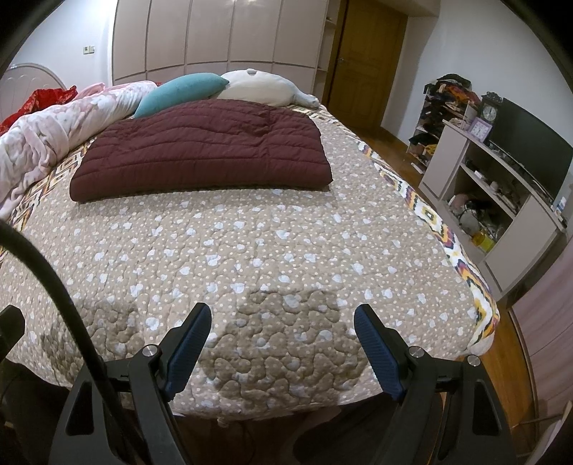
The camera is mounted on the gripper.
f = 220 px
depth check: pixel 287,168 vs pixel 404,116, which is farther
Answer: pixel 404,116
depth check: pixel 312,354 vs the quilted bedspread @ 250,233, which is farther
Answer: quilted bedspread @ 250,233
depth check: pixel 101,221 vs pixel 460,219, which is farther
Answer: pixel 460,219
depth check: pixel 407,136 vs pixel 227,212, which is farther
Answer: pixel 407,136
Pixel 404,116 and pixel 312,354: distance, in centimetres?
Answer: 315
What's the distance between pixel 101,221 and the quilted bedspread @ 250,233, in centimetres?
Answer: 26
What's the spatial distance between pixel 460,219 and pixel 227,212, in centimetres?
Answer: 158
